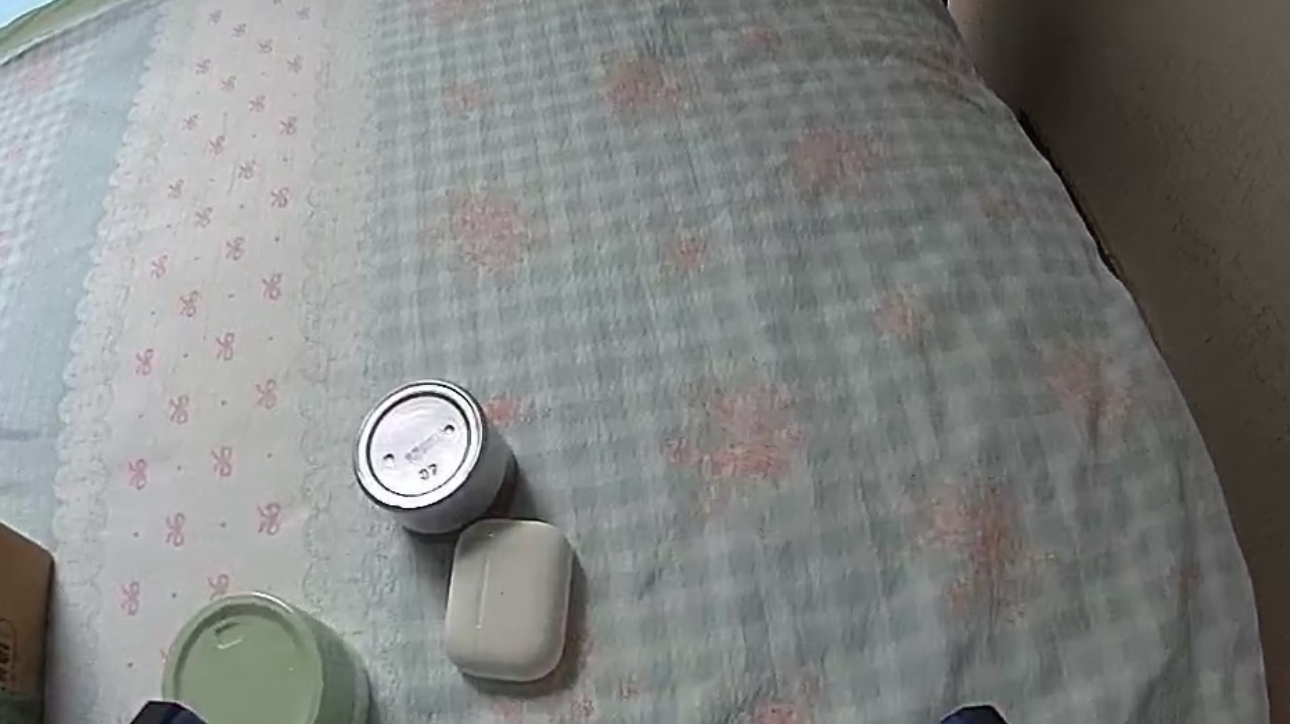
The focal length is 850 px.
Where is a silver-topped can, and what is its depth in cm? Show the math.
Pixel: (431, 454)
Opposite edges: (385, 398), (473, 522)
Size in the image = √((473 - 385)² + (522 - 398)²) = 152 px
Physical size ≈ 5.7 cm
Depth = focal length × physical size / size in the image = 850 × 5.7 / 152 = 31.9 cm
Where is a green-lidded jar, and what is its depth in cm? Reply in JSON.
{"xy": [266, 685], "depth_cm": 27.6}
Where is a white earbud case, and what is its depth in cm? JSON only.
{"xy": [509, 619], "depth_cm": 29.5}
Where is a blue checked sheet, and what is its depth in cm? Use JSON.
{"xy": [771, 299], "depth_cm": 34.3}
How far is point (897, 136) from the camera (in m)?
0.379
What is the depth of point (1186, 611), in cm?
26.0
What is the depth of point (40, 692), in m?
0.328
